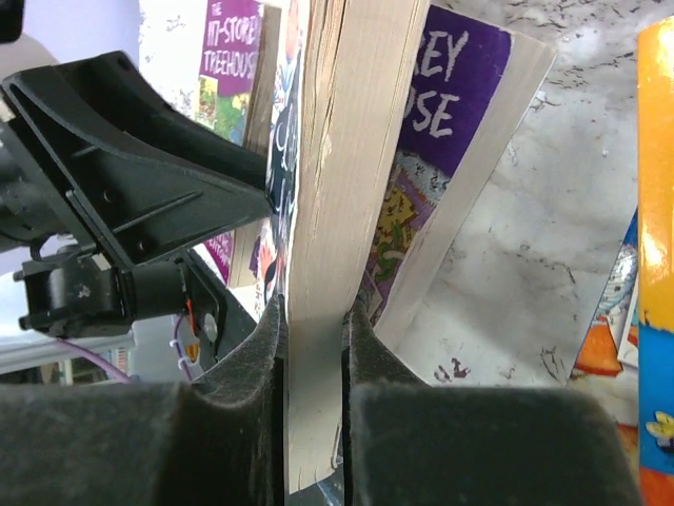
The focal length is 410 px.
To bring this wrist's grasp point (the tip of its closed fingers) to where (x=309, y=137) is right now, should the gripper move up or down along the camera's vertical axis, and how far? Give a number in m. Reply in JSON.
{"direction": "up", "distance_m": 0.052}

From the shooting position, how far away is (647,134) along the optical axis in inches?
3.63

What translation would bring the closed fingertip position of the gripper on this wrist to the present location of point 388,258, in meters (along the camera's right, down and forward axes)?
(0.028, -0.018, 0.042)

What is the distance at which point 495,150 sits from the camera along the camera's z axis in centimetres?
16.3

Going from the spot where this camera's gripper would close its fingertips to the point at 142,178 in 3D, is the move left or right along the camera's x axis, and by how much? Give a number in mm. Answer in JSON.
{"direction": "left", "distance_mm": 89}

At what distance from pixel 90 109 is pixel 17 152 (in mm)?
39

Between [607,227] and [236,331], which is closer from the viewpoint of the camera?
[607,227]

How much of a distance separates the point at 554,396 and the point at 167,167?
0.638 feet

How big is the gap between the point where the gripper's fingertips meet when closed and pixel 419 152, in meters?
0.077

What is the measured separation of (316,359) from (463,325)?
80 millimetres

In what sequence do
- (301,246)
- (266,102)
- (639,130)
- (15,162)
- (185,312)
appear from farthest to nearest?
(185,312), (266,102), (15,162), (301,246), (639,130)

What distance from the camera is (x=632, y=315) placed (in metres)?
0.117

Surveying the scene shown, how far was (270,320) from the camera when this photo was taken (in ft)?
0.390

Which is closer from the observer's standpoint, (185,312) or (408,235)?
(408,235)

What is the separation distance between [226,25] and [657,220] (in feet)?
0.970

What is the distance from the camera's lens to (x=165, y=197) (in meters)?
0.203

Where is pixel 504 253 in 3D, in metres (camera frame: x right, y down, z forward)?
(0.069, -0.001, 0.172)

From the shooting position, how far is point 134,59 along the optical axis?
0.592 meters

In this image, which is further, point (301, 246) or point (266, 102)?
point (266, 102)

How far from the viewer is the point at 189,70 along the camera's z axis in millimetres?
424

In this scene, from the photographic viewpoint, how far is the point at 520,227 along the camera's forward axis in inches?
6.50

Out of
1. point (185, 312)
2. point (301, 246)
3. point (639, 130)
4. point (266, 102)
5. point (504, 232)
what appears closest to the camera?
point (639, 130)

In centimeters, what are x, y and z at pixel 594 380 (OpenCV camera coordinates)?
(7.9, 3.9, 12.7)

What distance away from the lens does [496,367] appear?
0.180 metres

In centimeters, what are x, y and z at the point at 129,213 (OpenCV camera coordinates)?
(-10.7, -2.1, 20.7)

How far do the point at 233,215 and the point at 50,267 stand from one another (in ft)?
0.908

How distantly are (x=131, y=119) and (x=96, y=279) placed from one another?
0.225 metres
